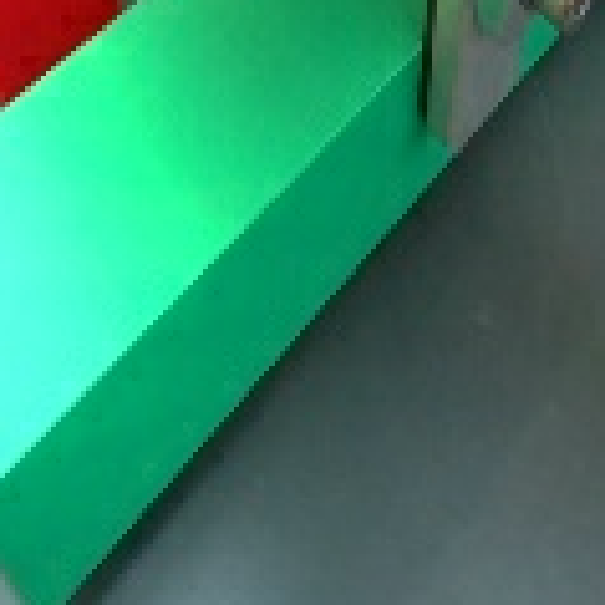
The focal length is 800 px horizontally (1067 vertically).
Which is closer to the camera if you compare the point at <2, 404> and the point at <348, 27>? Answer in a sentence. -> Weighing the point at <2, 404> against the point at <348, 27> for camera distance, the nearer is the point at <2, 404>.
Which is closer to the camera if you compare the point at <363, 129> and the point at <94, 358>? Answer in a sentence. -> Weighing the point at <363, 129> against the point at <94, 358> for camera distance, the nearer is the point at <94, 358>.
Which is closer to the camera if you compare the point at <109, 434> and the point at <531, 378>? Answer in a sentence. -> Weighing the point at <109, 434> against the point at <531, 378> for camera distance, the nearer is the point at <109, 434>.
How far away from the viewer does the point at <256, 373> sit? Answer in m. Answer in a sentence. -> Relative to the camera, the point at <256, 373> sits at a depth of 0.146m.
